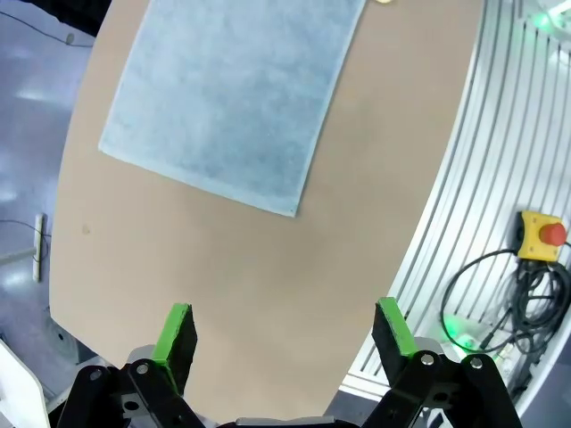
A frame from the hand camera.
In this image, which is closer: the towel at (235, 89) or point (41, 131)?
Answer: the towel at (235, 89)
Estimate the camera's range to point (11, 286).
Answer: 184.2 centimeters
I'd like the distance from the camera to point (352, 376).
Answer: 58.8 centimeters
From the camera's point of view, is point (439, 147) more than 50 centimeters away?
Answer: no
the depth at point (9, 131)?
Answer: 164.8 centimeters
